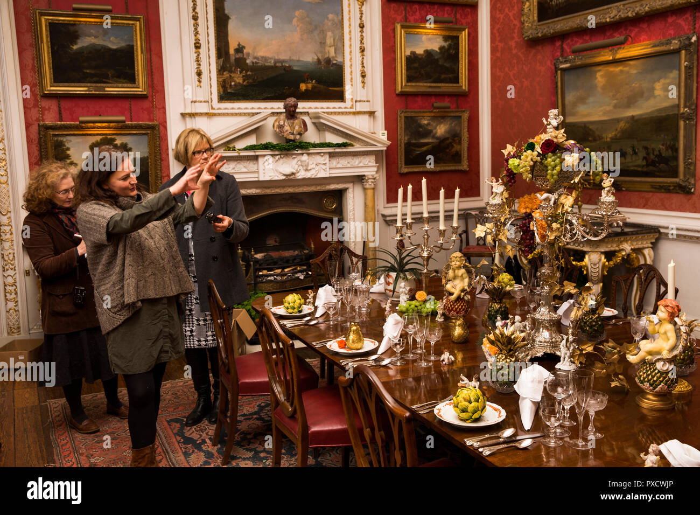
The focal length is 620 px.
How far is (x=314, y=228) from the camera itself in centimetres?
715

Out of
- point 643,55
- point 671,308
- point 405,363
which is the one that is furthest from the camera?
point 643,55

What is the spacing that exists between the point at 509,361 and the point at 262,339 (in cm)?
121

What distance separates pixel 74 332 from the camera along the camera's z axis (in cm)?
390

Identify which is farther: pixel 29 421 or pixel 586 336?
pixel 29 421

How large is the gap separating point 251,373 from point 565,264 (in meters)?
2.30

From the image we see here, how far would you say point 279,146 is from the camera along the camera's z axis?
6289 mm

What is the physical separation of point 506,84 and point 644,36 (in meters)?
1.89

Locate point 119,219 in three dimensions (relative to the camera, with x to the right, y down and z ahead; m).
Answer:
(-0.98, -0.16, 2.63)

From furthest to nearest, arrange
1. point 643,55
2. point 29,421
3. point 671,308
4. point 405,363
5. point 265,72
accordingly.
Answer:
point 265,72 > point 643,55 > point 29,421 > point 405,363 > point 671,308

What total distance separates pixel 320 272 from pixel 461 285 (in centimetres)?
399

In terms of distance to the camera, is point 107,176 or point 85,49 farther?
point 85,49

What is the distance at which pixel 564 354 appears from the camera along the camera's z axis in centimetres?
250

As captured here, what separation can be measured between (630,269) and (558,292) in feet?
10.6

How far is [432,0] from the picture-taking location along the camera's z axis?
23.0 ft

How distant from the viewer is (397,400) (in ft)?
7.61

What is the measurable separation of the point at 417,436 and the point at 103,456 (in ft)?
6.19

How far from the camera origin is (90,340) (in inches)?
156

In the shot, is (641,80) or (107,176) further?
(641,80)

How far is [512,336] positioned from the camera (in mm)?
2418

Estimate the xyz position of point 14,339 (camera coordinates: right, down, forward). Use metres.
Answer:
(-3.08, 0.75, 5.67)

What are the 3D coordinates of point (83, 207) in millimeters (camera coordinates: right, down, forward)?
(-1171, -219, 2715)

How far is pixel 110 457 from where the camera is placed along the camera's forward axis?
3.63 m
